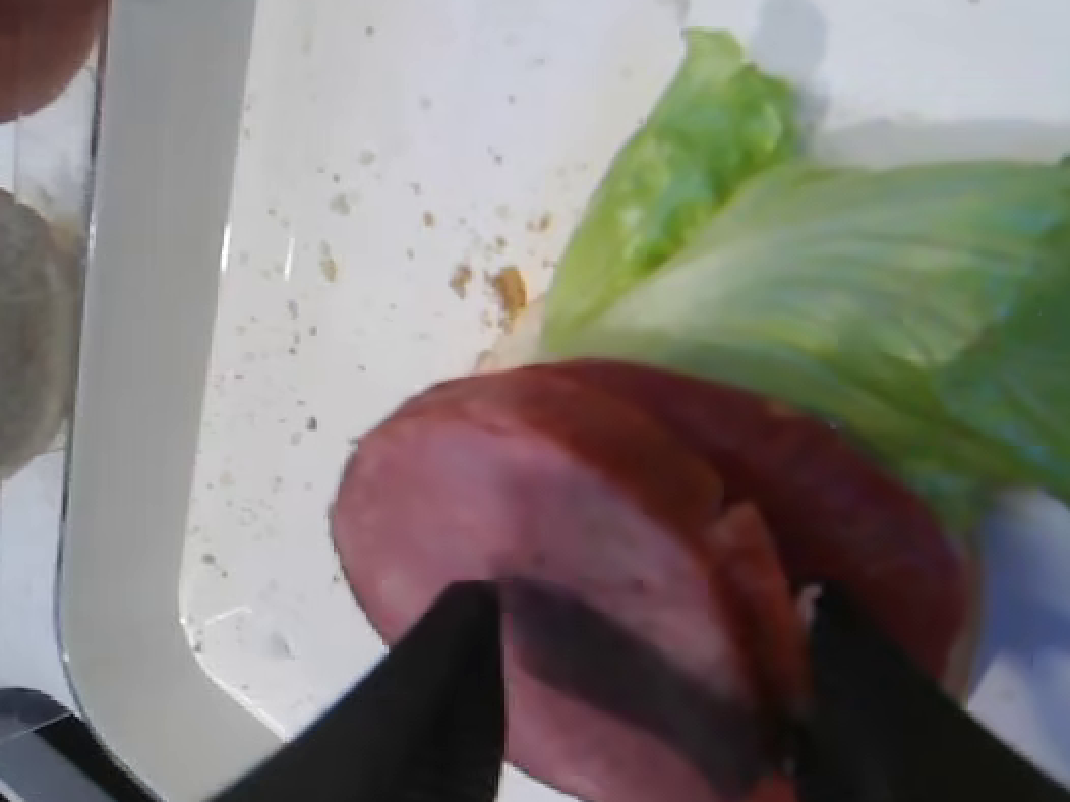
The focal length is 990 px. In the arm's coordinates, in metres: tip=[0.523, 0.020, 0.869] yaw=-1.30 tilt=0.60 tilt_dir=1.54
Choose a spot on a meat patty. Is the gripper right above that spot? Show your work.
Meat patty: pixel (523, 562)
Where the gripper would land: (646, 661)
Gap right in the image ~ -0.008 m
Gap up in the image ~ 0.015 m
Image right, in the arm's axes = (cos(yaw), sin(yaw)) = (cos(-1.30), sin(-1.30)) = (0.267, -0.964)
Image up, in the arm's axes = (-sin(yaw), cos(yaw)) = (0.964, 0.267)
Move = gap right * image right + gap up * image up = -0.008 * (0.267, -0.964) + 0.015 * (0.964, 0.267) = (0.012, 0.012) m
Target = tip + move = (0.523, 0.020) + (0.012, 0.012) = (0.535, 0.032) m
Length of the move = sqrt(0.012**2 + 0.012**2) = 0.017 m
Lined up (within 0.02 m)? 0.017 < 0.02, so yes
